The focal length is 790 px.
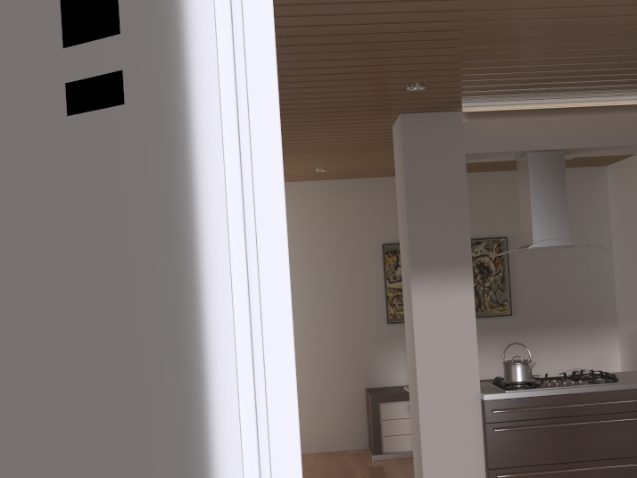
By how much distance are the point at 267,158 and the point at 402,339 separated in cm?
650

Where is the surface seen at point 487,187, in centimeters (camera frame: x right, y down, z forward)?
(172, -52, 798)

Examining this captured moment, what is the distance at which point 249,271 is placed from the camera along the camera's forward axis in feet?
4.95

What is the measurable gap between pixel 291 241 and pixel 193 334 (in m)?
6.42

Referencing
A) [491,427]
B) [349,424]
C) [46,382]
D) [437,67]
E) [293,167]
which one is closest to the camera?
[46,382]

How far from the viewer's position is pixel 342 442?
7776 mm

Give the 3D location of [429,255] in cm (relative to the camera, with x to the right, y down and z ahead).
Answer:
(70, 10, 497)

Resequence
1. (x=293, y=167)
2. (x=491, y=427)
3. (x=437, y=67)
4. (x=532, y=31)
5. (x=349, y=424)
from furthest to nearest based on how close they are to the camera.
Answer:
1. (x=349, y=424)
2. (x=293, y=167)
3. (x=491, y=427)
4. (x=437, y=67)
5. (x=532, y=31)

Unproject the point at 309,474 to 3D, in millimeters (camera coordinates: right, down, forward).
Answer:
(-83, 2071, 6870)

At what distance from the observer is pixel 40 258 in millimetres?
1476

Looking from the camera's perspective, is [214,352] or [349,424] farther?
[349,424]

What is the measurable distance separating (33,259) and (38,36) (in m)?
0.41

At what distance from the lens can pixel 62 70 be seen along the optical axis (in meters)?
1.50

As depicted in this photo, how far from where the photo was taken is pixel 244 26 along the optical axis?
1545mm

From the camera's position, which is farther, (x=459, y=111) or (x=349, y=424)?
(x=349, y=424)

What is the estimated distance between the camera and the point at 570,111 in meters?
5.08

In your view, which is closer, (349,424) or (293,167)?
(293,167)

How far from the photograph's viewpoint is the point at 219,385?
1.47 meters

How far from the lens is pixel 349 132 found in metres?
5.53

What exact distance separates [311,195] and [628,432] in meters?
4.03

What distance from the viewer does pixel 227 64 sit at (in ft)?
4.96

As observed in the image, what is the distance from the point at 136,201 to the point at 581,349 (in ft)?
23.6

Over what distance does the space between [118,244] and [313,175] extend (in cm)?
610
